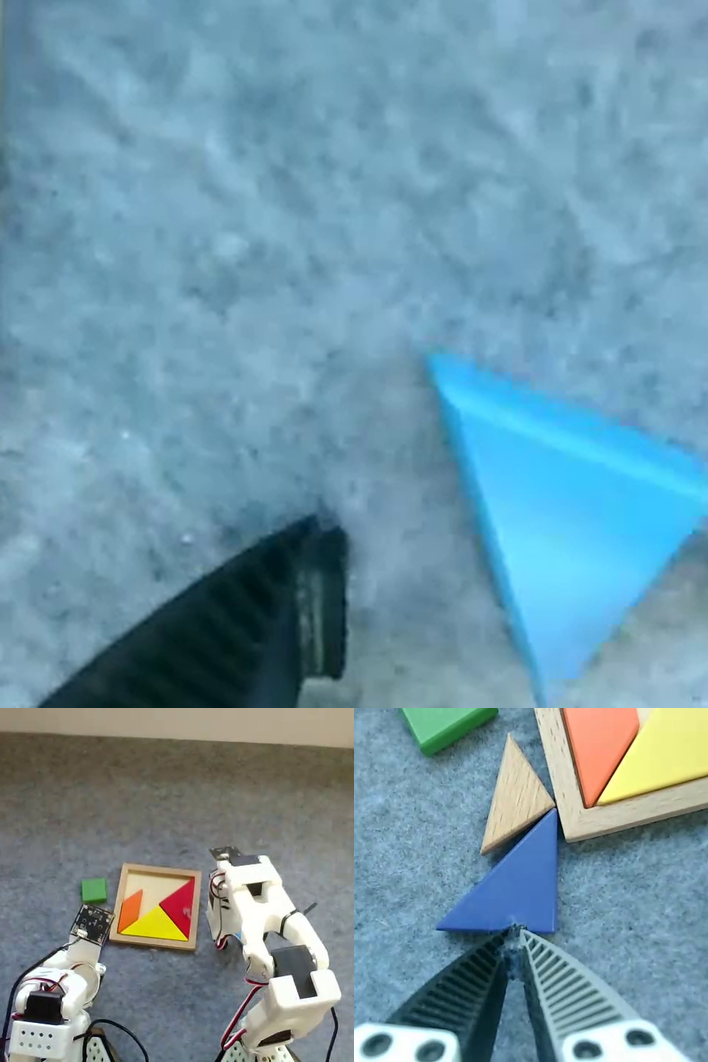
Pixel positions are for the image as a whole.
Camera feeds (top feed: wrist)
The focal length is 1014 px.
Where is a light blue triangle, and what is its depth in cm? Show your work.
Location: (578, 501)
Opposite edges: (481, 531), (699, 458)
Span in the image = √((699 − 481)² + (531 − 458)²) = 230 px
Real span ≈ 2.5 cm
Distance = focal length × real span ÷ span in the image = 1014 × 2.5 ÷ 230 = 11.0 cm
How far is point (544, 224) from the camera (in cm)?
9.3
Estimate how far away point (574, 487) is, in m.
0.106
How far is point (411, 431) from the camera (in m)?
0.109
